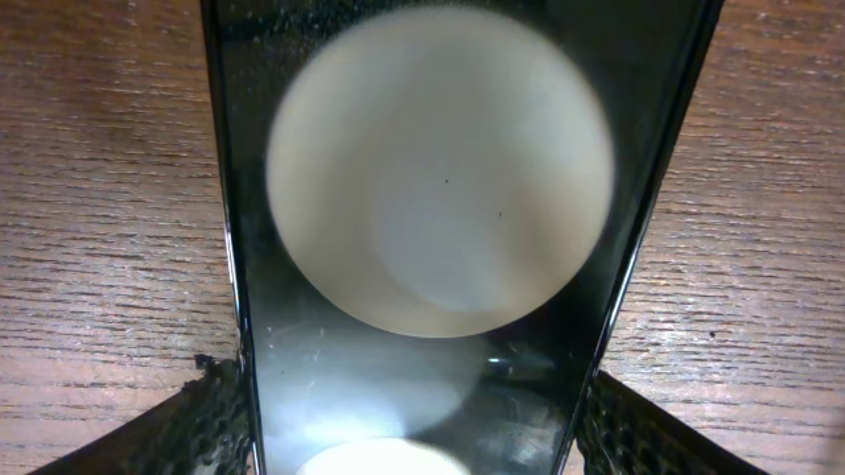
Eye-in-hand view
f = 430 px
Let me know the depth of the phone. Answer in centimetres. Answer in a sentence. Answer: The z-distance from the camera to the phone is 9.0 cm.
